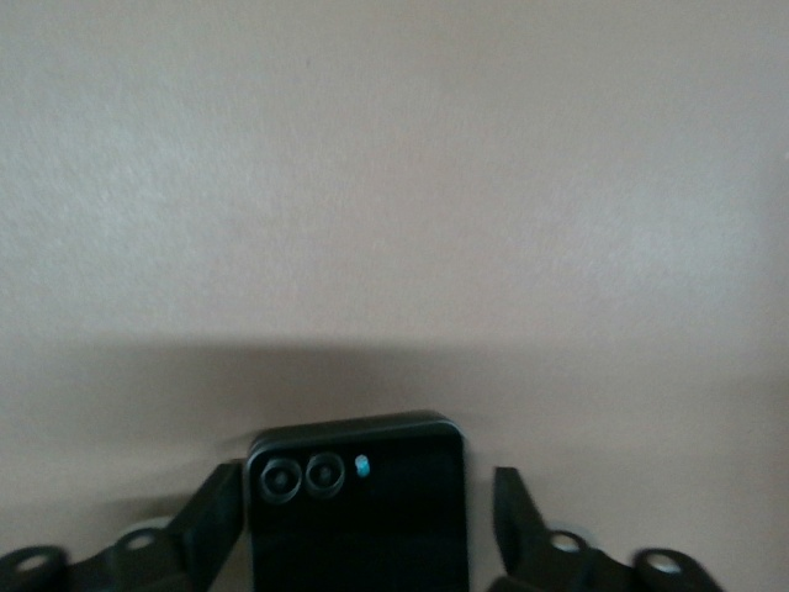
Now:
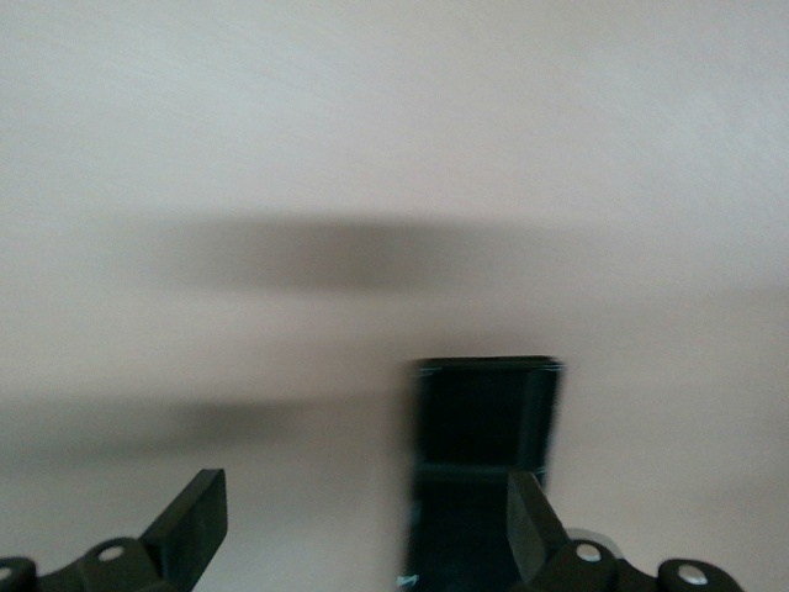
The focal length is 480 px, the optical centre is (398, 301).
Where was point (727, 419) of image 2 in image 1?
[696, 535]
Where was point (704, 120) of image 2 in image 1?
[602, 170]
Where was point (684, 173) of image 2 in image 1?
[591, 228]
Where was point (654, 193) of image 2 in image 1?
[559, 250]
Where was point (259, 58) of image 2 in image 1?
[30, 75]
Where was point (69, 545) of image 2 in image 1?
out of view
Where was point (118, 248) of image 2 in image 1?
out of view
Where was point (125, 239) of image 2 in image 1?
out of view
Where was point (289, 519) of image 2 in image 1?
out of view
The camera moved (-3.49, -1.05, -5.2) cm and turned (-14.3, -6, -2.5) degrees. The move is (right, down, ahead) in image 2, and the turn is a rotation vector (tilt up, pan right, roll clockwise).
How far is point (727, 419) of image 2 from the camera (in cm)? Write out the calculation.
Match in image 1: (696, 535)
Lens distortion: small
With the camera's turn undone = (696, 535) rotated by (14.3, 6, 2.5) degrees = (731, 424)
Disparity in y = 424 − 419 = 5 px, too small to triangulate
Depth ≈ 26.6 cm
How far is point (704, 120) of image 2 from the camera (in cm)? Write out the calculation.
Match in image 1: (602, 170)
Lens distortion: small
With the camera's turn undone = (602, 170) rotated by (14.3, 6, 2.5) degrees = (701, 29)
Disparity in y = 29 − 120 = -91 px
Pixels from centre = 29 − 301 = -272 px
Depth = (focal length × move down − pixels from centre × move ahead) ÷ disparity = (480 × (-1.05) − (-272) × (-5.2)) ÷ (-91) = (-504 − 1414.4) ÷ (-91) = -1918.4 ÷ (-91) = 21.1 cm
